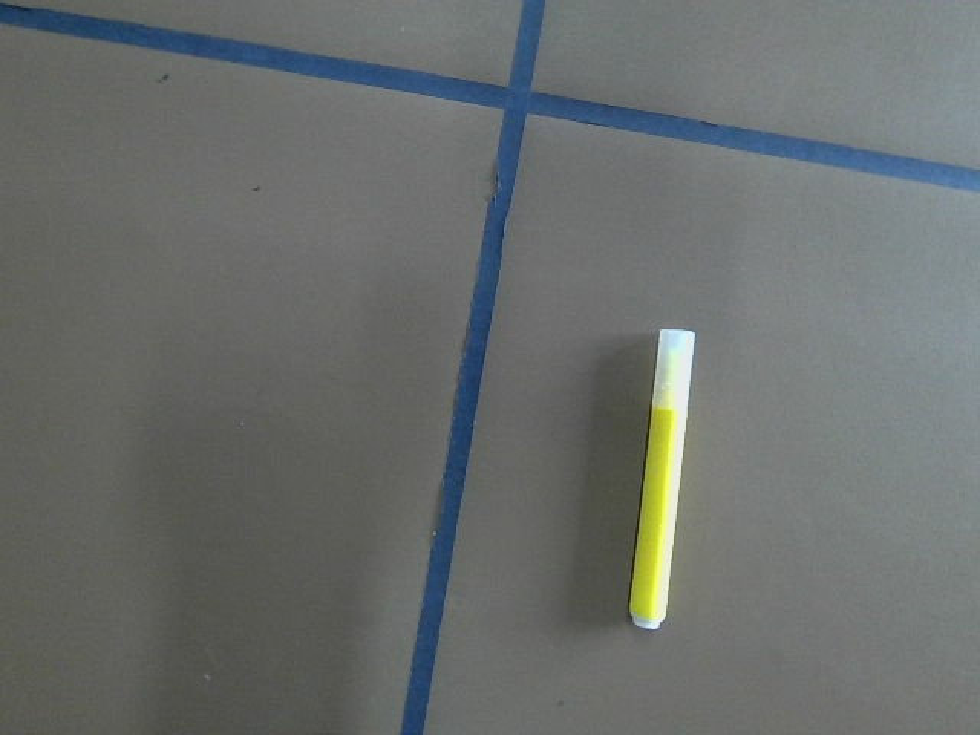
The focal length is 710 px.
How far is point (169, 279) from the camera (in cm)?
32.0
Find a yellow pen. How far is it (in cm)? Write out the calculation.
Position in the image: (676, 352)
Edges: (645, 628), (677, 330)
Apparent size = √((677 − 645)² + (628 − 330)²) = 300 px
Actual size ≈ 13.4 cm
Distance from the camera = focal length × actual size ÷ apparent size = 710 × 13.4 ÷ 300 = 31.7 cm
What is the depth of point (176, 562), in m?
0.319
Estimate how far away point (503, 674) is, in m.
0.323
